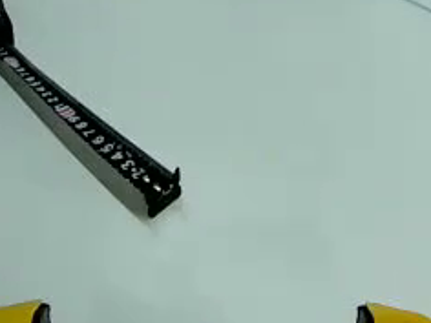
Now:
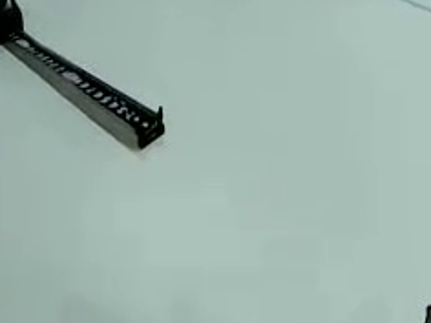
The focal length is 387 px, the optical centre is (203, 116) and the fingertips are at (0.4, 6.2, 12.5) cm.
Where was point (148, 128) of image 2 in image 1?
[161, 193]
